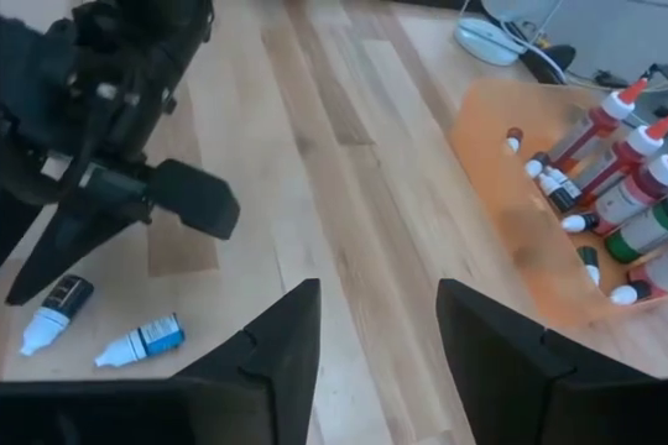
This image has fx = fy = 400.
the 3d offset from hand to the dark label located at (56, 304) in hand frame
a. left by 177 mm, down by 69 mm and forward by 105 mm
b. right by 177 mm, up by 69 mm and forward by 105 mm
c. right by 177 mm, down by 69 mm and forward by 105 mm
d. left by 177 mm, up by 69 mm and forward by 105 mm

a

What's the approach distance from the fingertips to the blue label located at (141, 343)?
a. 99 mm
b. 50 mm

a

lateral/vertical alignment correction for the blue label located at (141, 343)
a. left by 128 mm and down by 91 mm
b. right by 128 mm and up by 91 mm
c. left by 128 mm and up by 91 mm
d. right by 128 mm and down by 91 mm

a

